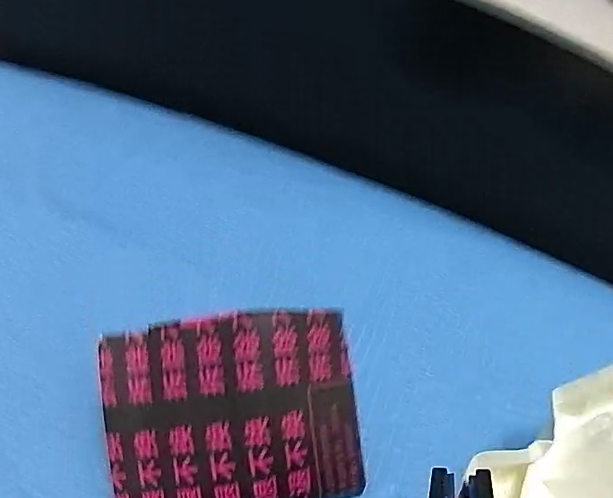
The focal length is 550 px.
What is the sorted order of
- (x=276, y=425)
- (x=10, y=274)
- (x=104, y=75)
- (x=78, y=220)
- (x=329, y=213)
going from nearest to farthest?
(x=276, y=425) → (x=10, y=274) → (x=78, y=220) → (x=329, y=213) → (x=104, y=75)

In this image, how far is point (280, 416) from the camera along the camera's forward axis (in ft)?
0.473

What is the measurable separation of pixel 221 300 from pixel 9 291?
83 mm

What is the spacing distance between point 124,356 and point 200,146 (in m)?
0.130

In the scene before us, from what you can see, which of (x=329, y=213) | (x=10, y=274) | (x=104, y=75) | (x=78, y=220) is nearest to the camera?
(x=10, y=274)

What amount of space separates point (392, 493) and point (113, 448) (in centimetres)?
8.5

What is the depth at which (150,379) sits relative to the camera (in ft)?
0.482

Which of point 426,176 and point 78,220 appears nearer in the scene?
point 78,220

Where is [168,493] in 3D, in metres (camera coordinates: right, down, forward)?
(-0.041, 0.063, 0.137)

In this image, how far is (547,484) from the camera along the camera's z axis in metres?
0.135

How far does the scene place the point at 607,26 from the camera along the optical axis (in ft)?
0.707

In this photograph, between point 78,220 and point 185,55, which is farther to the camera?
point 185,55

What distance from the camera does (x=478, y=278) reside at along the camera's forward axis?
0.224 meters

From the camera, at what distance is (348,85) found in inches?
9.26

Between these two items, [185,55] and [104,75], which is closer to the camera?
[185,55]

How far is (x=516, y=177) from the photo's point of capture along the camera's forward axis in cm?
23.1

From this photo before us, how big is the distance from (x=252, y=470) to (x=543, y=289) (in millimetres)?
154

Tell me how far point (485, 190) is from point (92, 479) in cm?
19.7

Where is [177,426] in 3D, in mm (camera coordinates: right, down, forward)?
(-37, 46, 142)

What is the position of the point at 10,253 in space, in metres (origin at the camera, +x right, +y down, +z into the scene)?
(-0.119, -0.003, 0.197)

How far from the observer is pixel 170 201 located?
227 mm

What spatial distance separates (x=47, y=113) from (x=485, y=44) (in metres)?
0.209

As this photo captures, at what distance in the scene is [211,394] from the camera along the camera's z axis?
14.4cm
